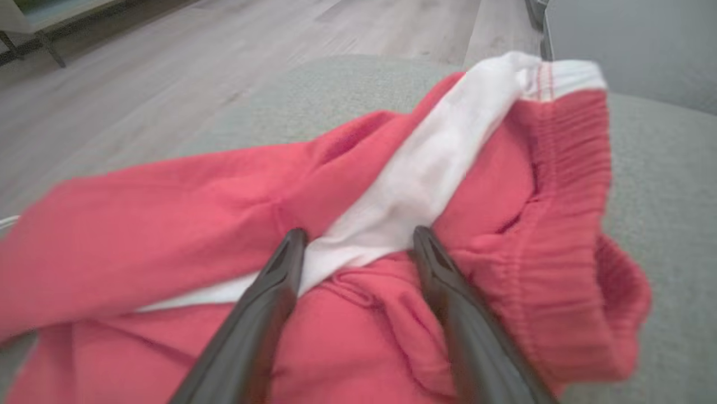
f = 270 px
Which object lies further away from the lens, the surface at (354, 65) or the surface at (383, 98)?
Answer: the surface at (354, 65)
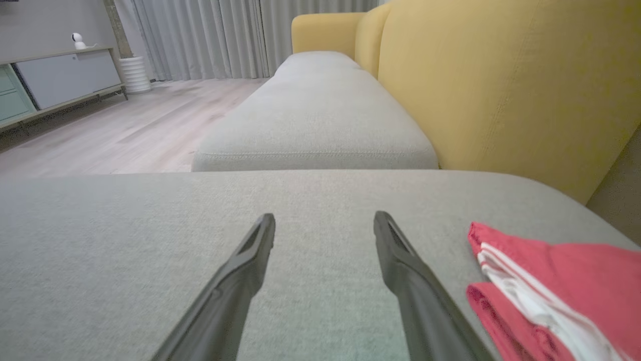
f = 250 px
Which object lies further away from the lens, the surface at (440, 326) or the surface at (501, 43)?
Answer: the surface at (501, 43)
